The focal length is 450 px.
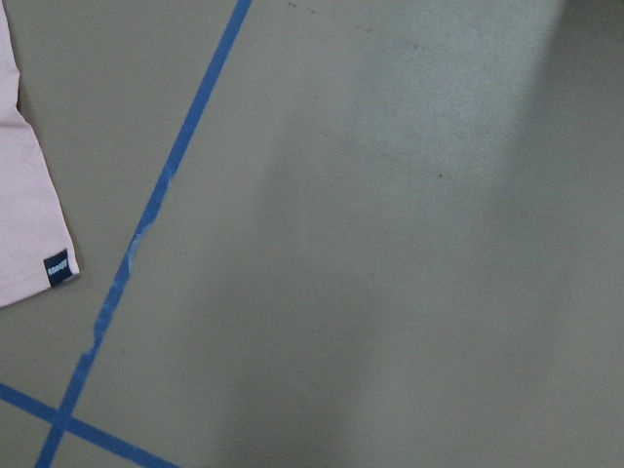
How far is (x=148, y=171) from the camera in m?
0.315

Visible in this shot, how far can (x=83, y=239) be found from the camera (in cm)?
31.2

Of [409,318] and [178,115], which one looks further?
[178,115]

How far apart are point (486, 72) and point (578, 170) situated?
0.089 meters

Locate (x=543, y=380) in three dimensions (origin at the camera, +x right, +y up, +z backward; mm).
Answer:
(143, -92, -280)

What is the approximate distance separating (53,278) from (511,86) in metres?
0.339

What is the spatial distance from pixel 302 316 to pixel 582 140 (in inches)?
8.60

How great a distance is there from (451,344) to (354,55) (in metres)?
0.207

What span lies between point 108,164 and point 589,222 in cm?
32.6

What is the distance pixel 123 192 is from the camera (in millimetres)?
314

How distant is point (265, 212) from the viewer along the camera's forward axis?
1.003ft

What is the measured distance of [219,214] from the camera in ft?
1.009

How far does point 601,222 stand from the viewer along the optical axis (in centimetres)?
29.1

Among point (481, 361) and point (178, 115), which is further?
point (178, 115)

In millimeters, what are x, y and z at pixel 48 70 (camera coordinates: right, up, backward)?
(-195, 119, -330)

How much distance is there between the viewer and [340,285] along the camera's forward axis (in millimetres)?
296

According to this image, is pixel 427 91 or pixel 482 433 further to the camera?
pixel 427 91

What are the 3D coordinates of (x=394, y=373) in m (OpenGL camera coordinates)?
(0.051, -0.090, -0.286)

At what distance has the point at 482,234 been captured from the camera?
0.965 ft

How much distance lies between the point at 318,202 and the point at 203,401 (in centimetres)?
15.0

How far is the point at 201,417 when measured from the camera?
0.291 metres
